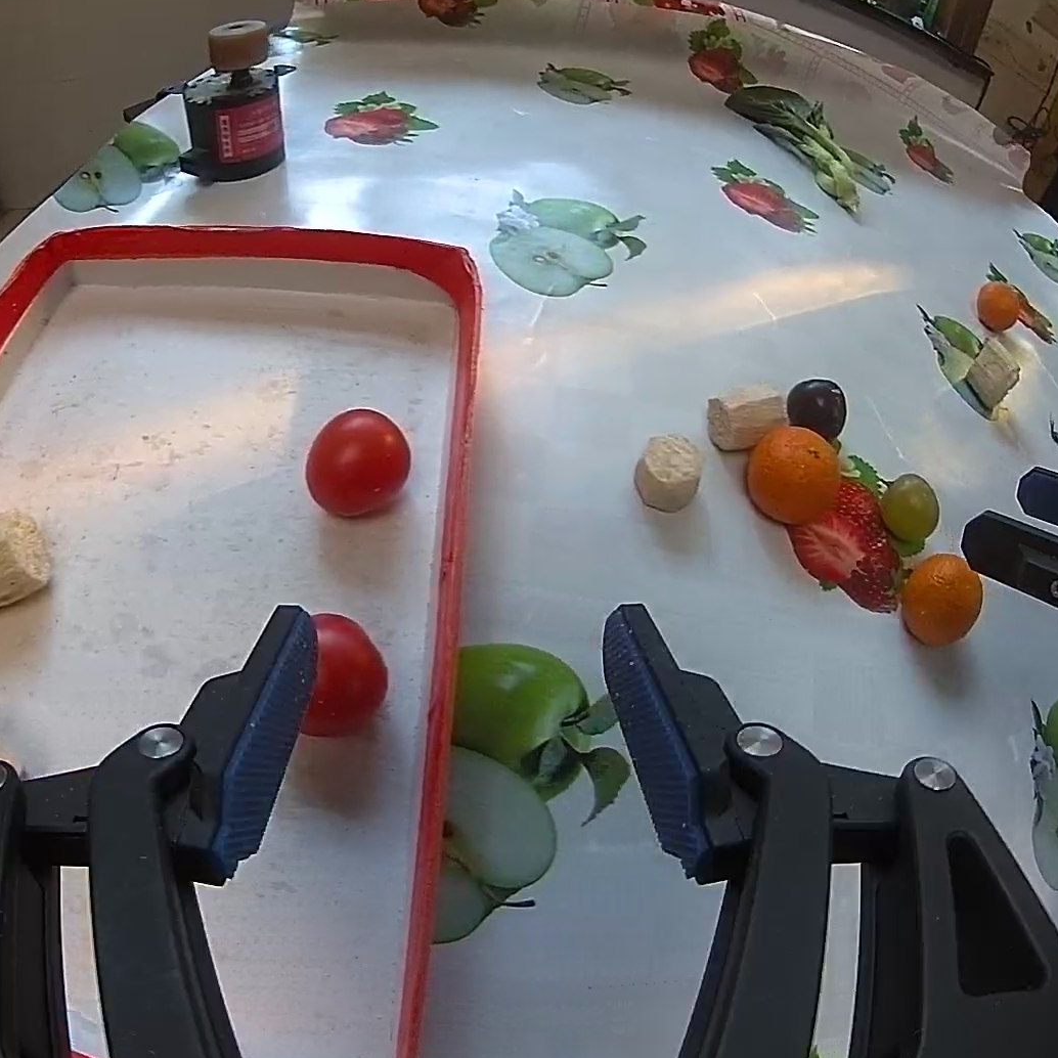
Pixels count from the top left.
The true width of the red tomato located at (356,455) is 1.2 inches.
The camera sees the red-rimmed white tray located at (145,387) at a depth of 8.9 inches.
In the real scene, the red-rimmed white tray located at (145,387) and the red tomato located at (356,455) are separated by 4.1 inches, point to point.
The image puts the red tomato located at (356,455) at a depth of 7.3 inches.
